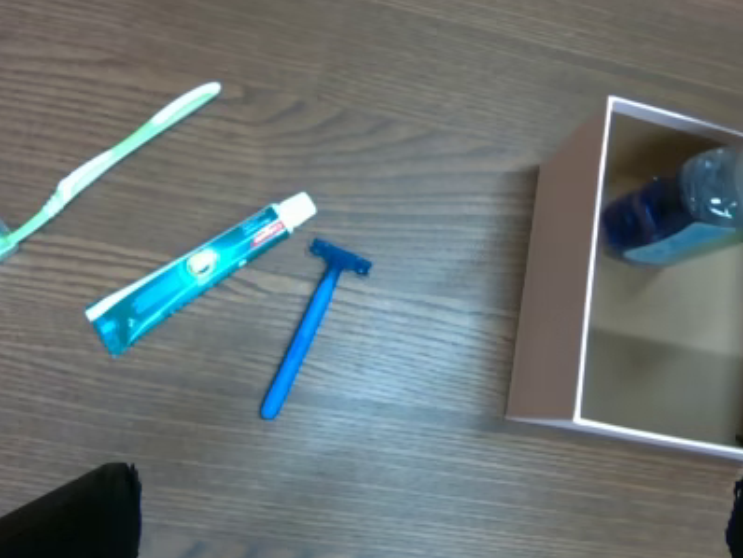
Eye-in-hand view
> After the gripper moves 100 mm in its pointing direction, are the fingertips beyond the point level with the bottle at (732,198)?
Nope
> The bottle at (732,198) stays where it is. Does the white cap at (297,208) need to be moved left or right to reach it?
right
